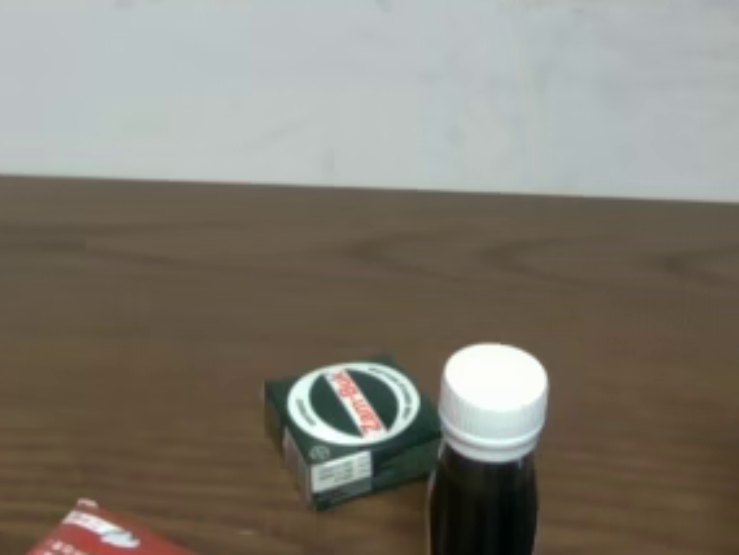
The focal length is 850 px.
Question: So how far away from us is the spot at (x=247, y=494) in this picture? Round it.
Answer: 0.35 m

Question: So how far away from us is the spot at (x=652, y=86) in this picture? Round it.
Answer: 0.57 m

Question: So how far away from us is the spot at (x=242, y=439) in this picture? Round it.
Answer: 0.38 m

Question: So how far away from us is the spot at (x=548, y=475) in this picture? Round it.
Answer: 0.36 m

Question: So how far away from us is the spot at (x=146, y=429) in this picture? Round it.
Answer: 0.39 m

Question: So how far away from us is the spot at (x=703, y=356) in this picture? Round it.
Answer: 0.44 m

